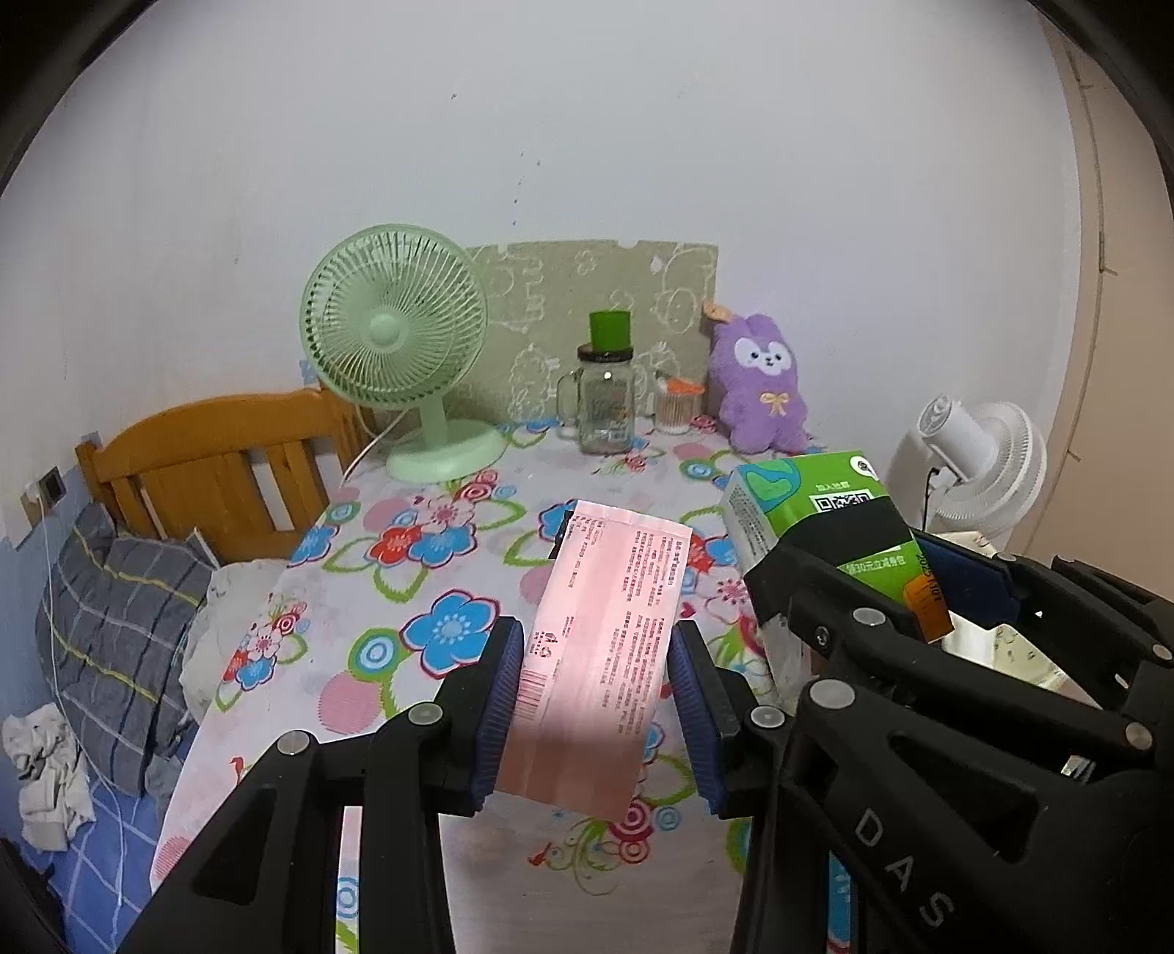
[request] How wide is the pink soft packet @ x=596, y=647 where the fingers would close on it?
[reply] 3.7 cm
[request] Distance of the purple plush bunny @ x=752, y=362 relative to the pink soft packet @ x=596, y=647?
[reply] 57.5 cm
